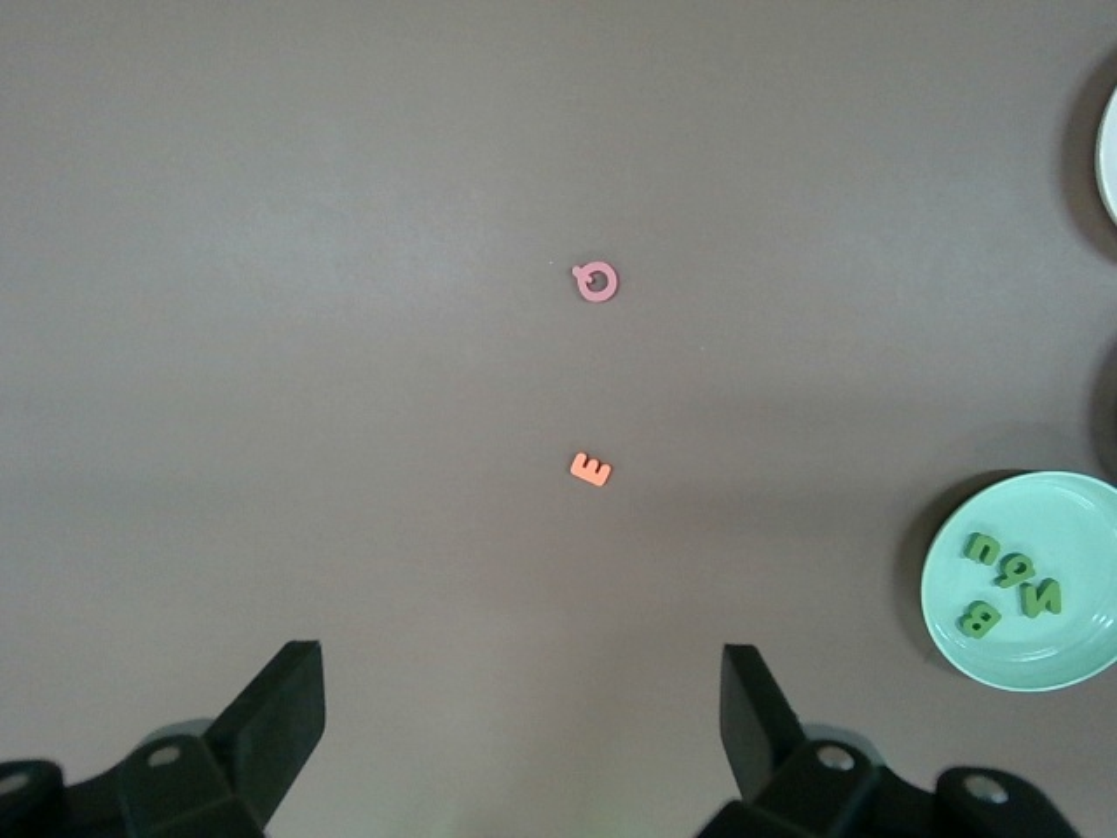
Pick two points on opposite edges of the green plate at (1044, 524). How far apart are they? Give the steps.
Real span ≈ 19.2 cm
Edge pixels: (1019, 477), (1019, 690)
Span in pixels = 690 - 477 = 213 px
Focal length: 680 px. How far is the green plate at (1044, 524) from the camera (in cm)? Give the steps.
Distance = focal length × real span / span in pixels = 680 × 19.2 / 213 = 61.3 cm
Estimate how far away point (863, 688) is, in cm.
62.0
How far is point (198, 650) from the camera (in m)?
0.637
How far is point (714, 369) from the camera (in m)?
0.577
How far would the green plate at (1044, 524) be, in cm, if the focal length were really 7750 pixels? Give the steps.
Distance = focal length × real span / span in pixels = 7750 × 19.2 / 213 = 698.6 cm
